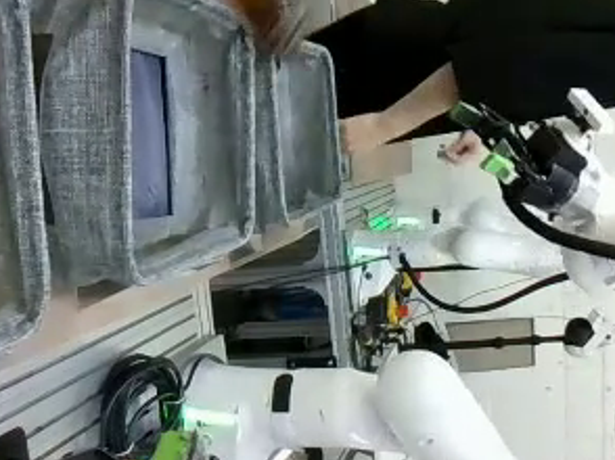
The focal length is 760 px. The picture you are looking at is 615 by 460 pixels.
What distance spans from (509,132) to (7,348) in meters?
0.665

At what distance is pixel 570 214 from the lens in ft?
3.083

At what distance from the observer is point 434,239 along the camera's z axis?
218.0 cm

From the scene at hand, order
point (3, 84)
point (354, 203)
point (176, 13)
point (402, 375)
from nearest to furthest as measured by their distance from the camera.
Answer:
point (3, 84), point (176, 13), point (402, 375), point (354, 203)

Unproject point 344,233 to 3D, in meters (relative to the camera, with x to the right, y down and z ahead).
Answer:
(0.100, 0.009, 2.052)

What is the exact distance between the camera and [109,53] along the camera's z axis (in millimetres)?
466

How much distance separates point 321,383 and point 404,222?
1.408m

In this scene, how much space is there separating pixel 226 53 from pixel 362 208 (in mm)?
1553

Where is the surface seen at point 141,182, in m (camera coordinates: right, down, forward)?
(-0.152, -0.043, 0.680)

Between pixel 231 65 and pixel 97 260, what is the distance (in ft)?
1.040

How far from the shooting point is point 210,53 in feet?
2.437

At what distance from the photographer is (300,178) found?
1098 mm

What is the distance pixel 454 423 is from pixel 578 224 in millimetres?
308

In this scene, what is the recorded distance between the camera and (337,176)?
1.094 metres

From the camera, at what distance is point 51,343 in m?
0.550

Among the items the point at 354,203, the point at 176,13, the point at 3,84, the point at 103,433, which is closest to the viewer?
the point at 3,84

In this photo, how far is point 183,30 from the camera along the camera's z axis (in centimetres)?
71.3

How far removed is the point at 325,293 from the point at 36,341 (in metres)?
1.576

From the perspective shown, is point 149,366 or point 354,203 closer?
point 149,366

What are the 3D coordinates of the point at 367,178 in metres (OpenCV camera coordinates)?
(0.174, -0.149, 2.204)

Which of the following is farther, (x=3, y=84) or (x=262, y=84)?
(x=262, y=84)

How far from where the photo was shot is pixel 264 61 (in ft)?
2.648
